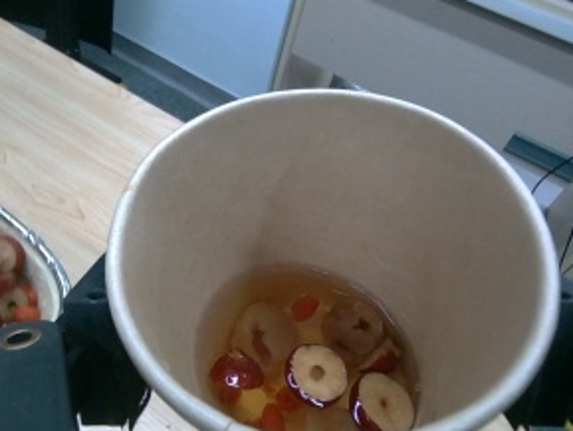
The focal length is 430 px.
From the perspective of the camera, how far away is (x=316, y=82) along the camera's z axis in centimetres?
184.1

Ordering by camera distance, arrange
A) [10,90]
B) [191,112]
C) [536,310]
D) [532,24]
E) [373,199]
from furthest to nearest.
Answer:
[191,112] → [532,24] → [10,90] → [373,199] → [536,310]

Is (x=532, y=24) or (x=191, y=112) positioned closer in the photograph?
(x=532, y=24)

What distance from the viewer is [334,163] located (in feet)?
0.372

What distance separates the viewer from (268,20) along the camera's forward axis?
58.09 inches

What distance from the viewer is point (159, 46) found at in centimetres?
174.3

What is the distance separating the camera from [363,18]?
1351mm

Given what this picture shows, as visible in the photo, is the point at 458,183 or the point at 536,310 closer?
the point at 536,310

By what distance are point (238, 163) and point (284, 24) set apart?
4.895ft

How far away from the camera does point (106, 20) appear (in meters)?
1.445

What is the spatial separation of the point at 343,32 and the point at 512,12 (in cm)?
48.6

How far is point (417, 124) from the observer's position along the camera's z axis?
0.094m

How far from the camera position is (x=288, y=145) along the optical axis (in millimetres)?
109

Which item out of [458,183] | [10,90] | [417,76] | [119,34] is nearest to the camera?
[458,183]

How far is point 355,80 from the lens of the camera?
4.831ft

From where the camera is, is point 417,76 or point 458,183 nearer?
point 458,183

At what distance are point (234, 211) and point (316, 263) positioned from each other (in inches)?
1.66

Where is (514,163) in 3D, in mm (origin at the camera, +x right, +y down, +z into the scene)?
(698, -158, 1344)

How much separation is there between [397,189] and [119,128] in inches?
16.57

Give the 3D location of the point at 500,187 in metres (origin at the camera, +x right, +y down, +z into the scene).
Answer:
(0.040, -0.005, 0.082)

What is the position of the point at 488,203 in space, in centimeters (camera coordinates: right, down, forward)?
(3.9, -0.2, 8.5)

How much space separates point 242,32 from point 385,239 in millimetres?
1575

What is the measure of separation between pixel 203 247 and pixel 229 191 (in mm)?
15
